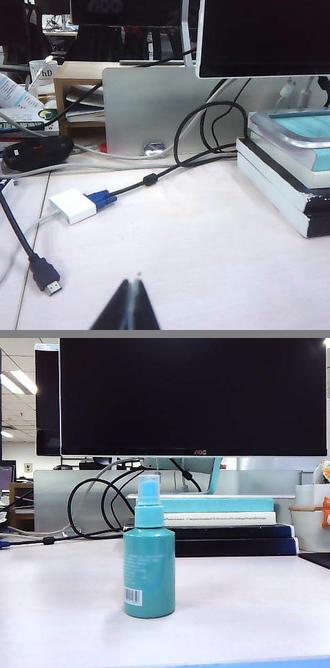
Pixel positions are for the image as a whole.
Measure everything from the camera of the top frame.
the white adapter at (72, 205) lateral offset relative to the gripper:
Left: 11 cm.
the black HDMI plug at (47, 276) observed depth:
31 cm.
fingertip-to-black HDMI plug at (47, 276) lateral offset:
Left: 11 cm.
TCP approach offset of the white adapter at (72, 205):
28 cm.
